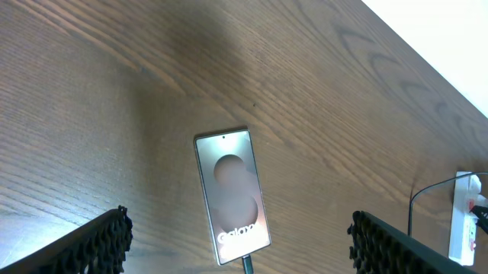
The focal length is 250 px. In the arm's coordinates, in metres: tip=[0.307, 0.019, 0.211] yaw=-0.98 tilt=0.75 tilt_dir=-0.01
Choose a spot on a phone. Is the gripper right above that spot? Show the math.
Phone: pixel (239, 229)
Going straight down, the gripper lands at: (157, 189)
Error right in the picture ≈ 0.104 m
Error up in the picture ≈ -0.054 m
Picture right, in the arm's axes = (cos(yaw), sin(yaw)) = (cos(-0.98), sin(-0.98)) = (0.557, -0.830)
Picture up, in the arm's axes = (-sin(yaw), cos(yaw)) = (0.830, 0.557)
Move = error right × picture right + error up × picture up = 0.104 × (0.557, -0.830) + (-0.054) × (0.830, 0.557) = (0.013, -0.116) m
Goal = tip + move = (0.307, 0.019) + (0.013, -0.116) = (0.320, -0.097) m
Length of the move = √(0.013² + (-0.116)²) = 0.117 m
Lined up (within 0.02 m)? 0.117 ≥ 0.02, so no
